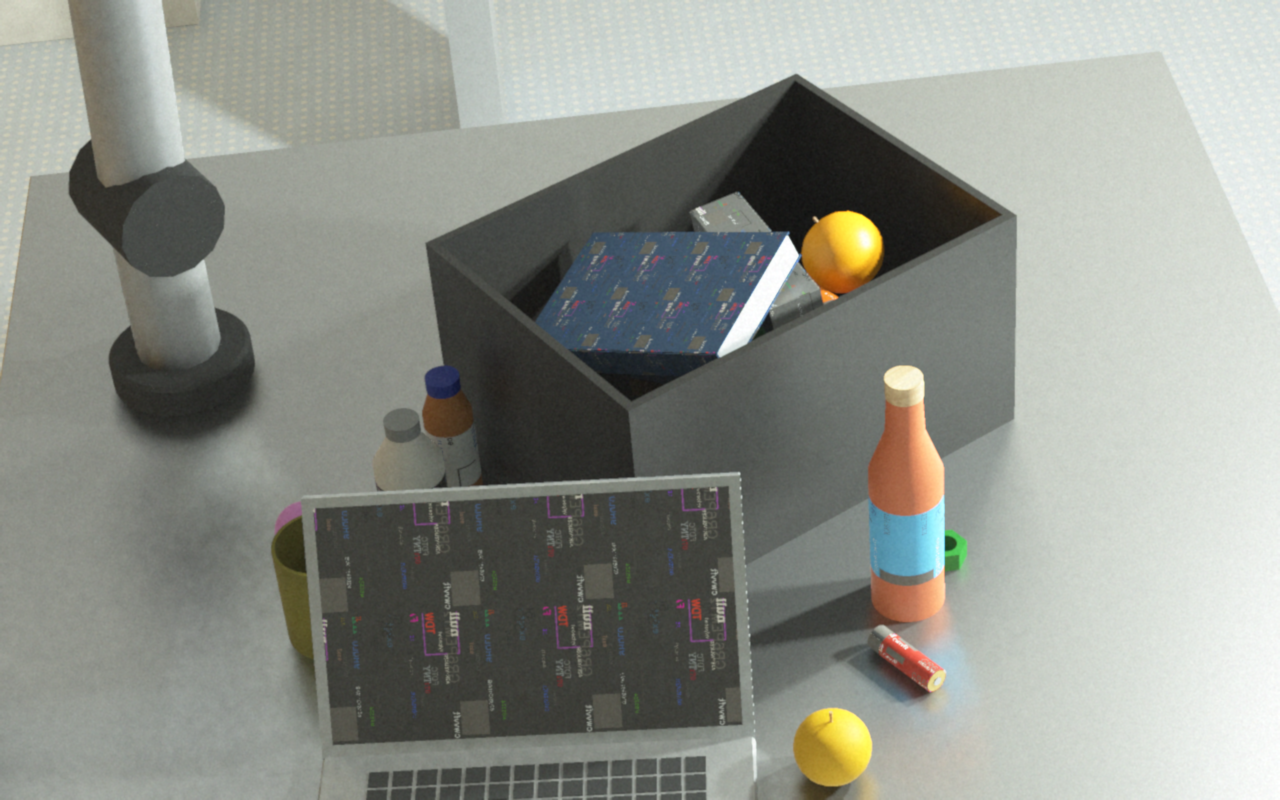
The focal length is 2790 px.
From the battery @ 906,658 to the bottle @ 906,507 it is twelve centimetres.
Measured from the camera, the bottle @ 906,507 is two hundred twenty-one centimetres away.
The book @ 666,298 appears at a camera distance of two hundred thirty-three centimetres.
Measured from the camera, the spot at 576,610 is two hundred seventeen centimetres away.
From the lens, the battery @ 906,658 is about two hundred twenty-two centimetres away.
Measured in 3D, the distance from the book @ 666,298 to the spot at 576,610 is thirty-one centimetres.
